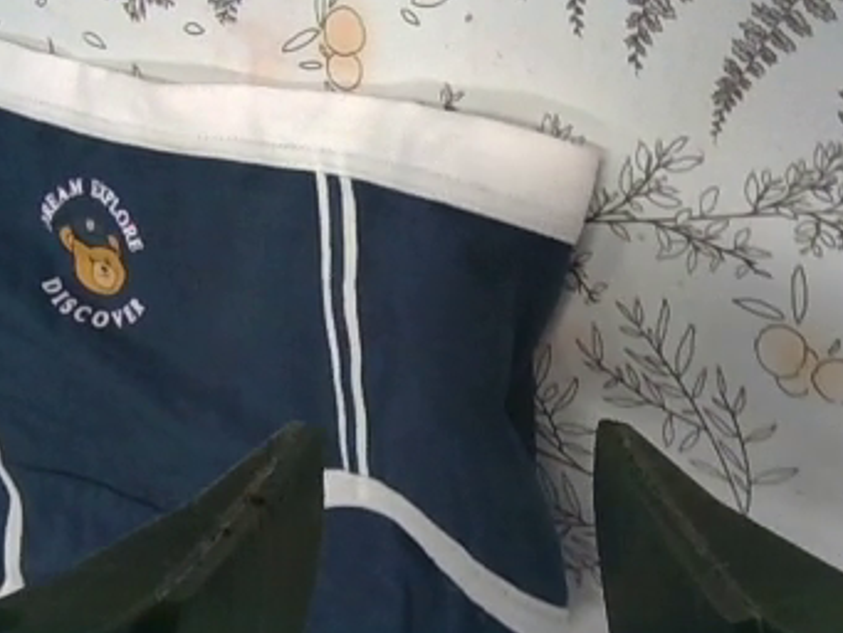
Depth-wise, along the approach, the underwear near [82, 278] lies in front of the fingers by 8.5 cm.
To be in line with the white waistband near [510, 174], the fingertips should slide 0.9 cm right.
To be level with the white waistband near [510, 174], the gripper must still advance 5.5 cm.
With respect to the fingers, the underwear near [82, 278] is located on the left.
